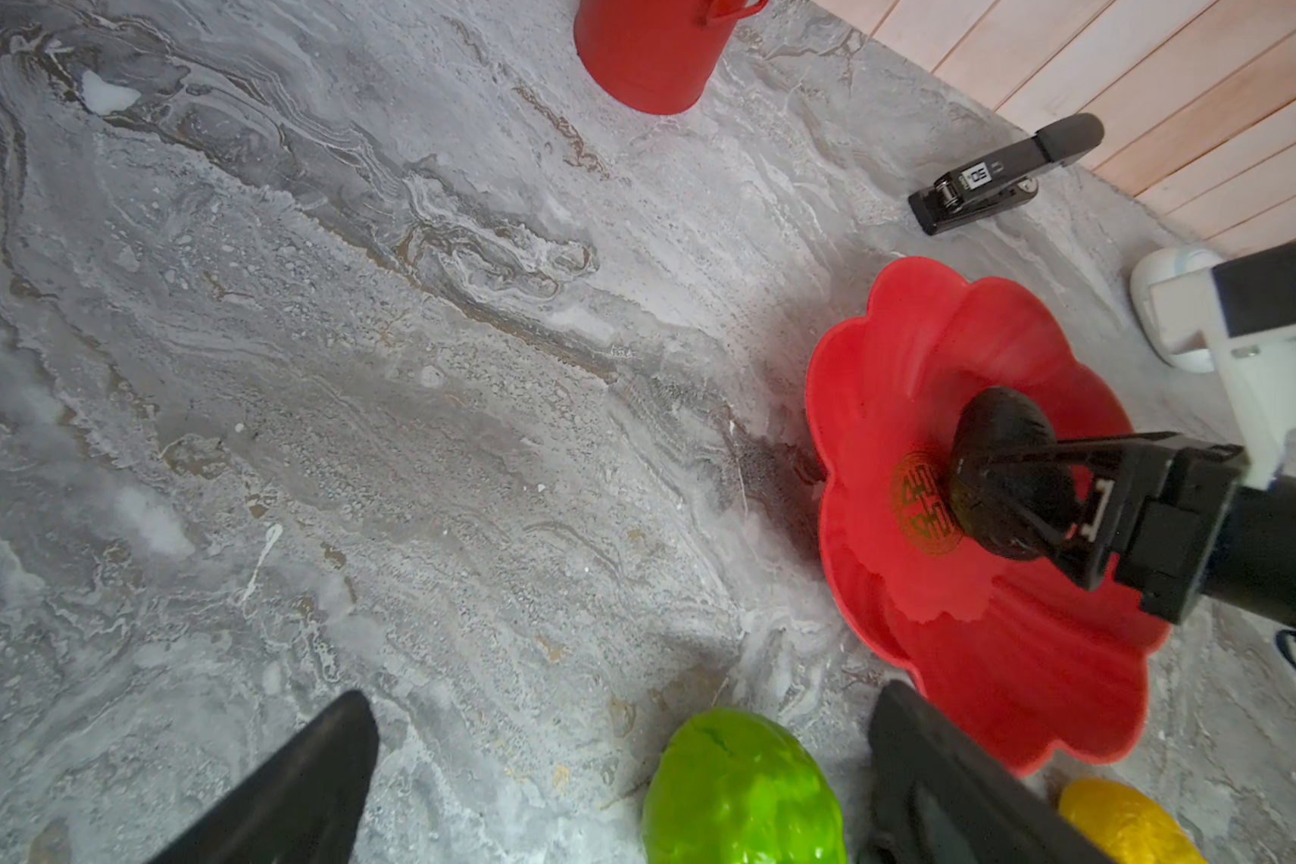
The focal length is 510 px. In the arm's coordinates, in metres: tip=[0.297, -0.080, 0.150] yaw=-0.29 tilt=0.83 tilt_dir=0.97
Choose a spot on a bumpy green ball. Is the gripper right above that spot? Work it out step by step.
Bumpy green ball: at (739, 799)
Spot straight below the gripper: (516, 650)
Gap right in the picture ≈ 0.073 m
Gap up in the picture ≈ -0.044 m
Picture right, in the arm's axes = (cos(yaw), sin(yaw)) = (cos(-0.29), sin(-0.29)) = (0.958, -0.286)
Picture up, in the arm's axes = (-sin(yaw), cos(yaw)) = (0.286, 0.958)
Move = gap right · picture right + gap up · picture up = 0.073 · (0.958, -0.286) + (-0.044) · (0.286, 0.958) = (0.057, -0.063) m
Goal = tip + move = (0.297, -0.080) + (0.057, -0.063) = (0.354, -0.143) m
Distance to move = √(0.057² + (-0.063)²) = 0.085 m
Lined up (within 0.02 m)? 0.085 ≥ 0.02, so no
